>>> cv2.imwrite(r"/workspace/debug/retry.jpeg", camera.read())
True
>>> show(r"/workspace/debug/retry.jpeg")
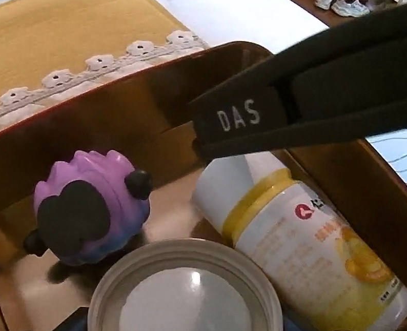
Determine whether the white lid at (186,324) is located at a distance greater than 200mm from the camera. no
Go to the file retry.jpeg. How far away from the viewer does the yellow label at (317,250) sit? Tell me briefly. That's 142mm.
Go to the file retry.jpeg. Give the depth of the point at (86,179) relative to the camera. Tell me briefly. Roughly 149mm from the viewpoint.
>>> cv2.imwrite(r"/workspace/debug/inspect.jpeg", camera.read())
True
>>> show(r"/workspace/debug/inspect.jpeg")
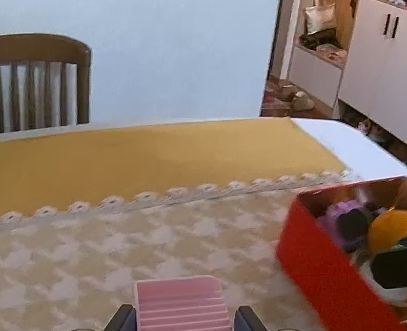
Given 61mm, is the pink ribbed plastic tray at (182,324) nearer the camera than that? no
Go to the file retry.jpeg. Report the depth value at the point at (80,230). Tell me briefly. It's 144mm away.
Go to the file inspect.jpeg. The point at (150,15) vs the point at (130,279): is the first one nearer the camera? no
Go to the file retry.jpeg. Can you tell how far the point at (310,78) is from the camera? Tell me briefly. 65mm.
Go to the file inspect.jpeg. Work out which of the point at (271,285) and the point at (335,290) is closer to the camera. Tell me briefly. The point at (335,290) is the nearer one.
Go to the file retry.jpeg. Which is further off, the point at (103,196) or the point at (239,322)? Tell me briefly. That would be the point at (103,196).
